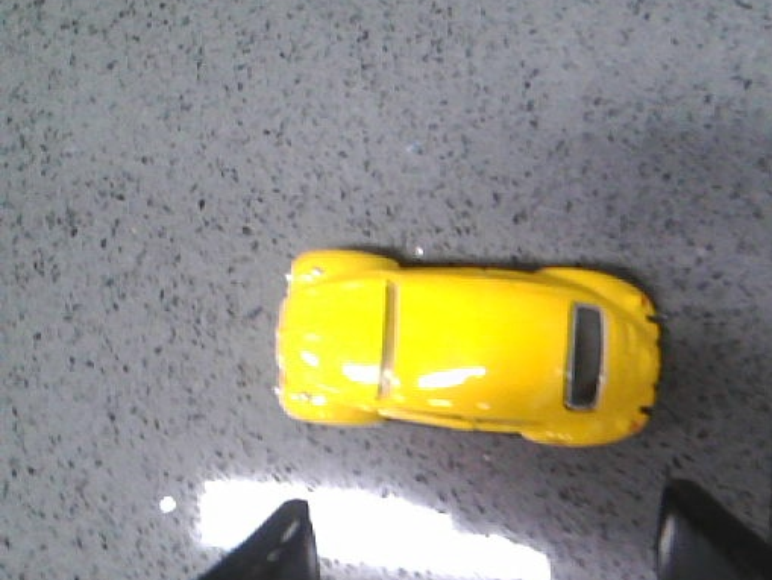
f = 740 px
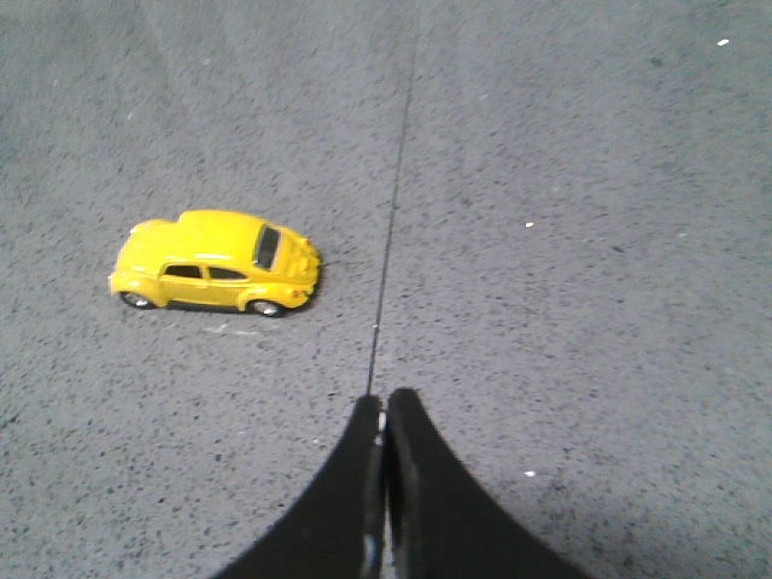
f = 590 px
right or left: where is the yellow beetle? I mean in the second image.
Left
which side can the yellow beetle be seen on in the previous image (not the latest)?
Right
